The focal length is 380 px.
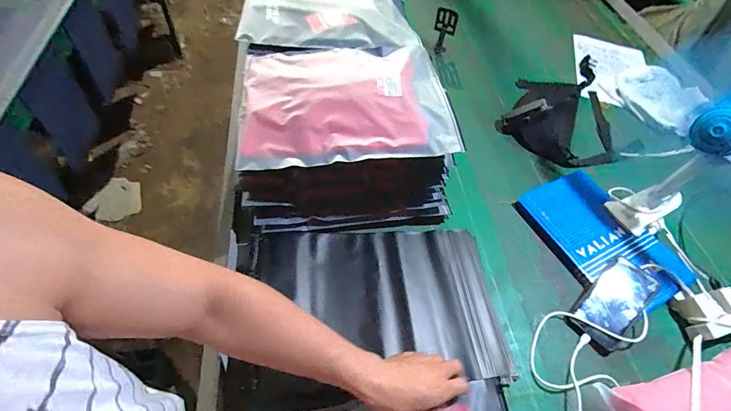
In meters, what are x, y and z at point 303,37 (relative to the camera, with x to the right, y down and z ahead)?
(-0.115, -0.308, 0.702)

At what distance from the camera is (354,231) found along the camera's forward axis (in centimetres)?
69.7

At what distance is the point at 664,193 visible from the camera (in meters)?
0.703

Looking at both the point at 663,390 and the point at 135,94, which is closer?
the point at 663,390

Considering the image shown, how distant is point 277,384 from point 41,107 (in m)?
1.466

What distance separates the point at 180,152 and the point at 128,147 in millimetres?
234

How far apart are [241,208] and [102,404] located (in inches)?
15.51

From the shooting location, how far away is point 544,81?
3.334 feet

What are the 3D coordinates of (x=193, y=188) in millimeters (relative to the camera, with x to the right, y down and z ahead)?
(-826, -84, 1834)

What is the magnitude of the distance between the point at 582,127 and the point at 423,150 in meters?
0.554

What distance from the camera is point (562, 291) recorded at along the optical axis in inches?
26.37

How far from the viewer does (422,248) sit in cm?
69.2

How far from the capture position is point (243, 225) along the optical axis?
642mm

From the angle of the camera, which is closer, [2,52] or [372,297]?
[372,297]

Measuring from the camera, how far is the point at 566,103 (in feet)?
2.989

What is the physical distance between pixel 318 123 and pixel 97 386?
43.3 cm

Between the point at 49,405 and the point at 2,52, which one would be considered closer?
the point at 49,405

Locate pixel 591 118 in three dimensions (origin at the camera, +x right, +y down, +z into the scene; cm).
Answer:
(55.5, -21.5, 94.0)

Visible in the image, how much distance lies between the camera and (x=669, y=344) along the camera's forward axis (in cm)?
63.1

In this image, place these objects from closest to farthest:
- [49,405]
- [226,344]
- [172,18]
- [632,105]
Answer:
[49,405], [226,344], [632,105], [172,18]

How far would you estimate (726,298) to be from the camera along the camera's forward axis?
25.39 inches

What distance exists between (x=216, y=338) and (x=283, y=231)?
0.953 feet

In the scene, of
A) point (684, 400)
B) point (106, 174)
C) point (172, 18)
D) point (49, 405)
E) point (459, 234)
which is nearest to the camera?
point (49, 405)
